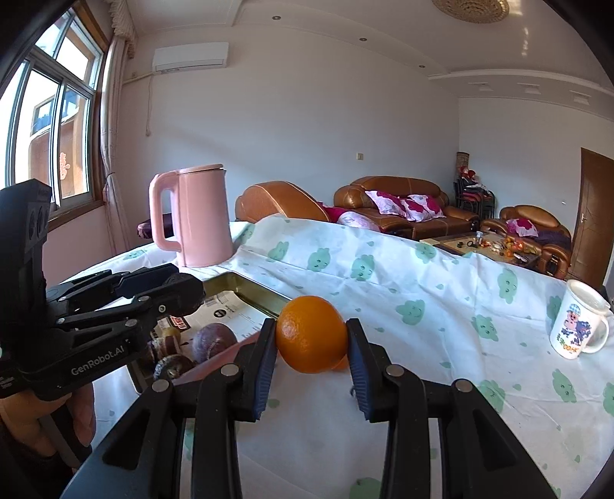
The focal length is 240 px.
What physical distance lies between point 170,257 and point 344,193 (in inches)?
96.23

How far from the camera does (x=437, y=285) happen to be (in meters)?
0.370

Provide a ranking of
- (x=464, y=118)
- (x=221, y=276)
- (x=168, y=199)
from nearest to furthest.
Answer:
(x=221, y=276) → (x=168, y=199) → (x=464, y=118)

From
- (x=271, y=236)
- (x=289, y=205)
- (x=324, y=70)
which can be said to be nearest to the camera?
(x=271, y=236)

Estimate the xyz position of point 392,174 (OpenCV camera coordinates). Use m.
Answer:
(1.191, -1.311, 3.096)

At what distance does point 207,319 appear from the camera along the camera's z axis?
305 millimetres

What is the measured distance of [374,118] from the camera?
8.795ft

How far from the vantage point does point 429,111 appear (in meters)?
2.992

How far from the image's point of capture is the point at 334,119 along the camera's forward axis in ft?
8.140

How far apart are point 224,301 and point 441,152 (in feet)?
14.606

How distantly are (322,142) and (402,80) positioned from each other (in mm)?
1896

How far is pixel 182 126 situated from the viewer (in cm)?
183.1

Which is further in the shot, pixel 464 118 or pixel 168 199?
pixel 464 118

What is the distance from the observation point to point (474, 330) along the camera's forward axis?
266 mm

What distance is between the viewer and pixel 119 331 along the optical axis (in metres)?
0.081

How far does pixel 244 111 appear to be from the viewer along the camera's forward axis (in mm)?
2045

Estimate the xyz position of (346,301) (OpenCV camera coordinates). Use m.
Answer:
(0.056, 0.056, 0.354)

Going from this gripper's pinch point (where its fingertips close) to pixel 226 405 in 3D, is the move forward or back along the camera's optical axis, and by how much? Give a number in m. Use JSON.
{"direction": "back", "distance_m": 0.069}

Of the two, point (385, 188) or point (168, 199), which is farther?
point (385, 188)

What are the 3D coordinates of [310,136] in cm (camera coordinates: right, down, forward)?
(0.9, -149.2, 245.2)

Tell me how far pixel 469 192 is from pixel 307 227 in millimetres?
3992

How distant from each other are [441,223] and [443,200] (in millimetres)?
999

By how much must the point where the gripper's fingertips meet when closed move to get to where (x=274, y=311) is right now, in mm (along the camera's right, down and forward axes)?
(-50, 28, 190)

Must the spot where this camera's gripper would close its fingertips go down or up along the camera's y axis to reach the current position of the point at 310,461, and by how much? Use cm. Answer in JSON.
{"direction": "down", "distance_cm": 11.8}

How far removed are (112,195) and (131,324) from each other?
2.186 meters

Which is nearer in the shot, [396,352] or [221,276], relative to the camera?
[396,352]

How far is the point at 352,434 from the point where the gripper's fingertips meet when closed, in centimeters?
11.7
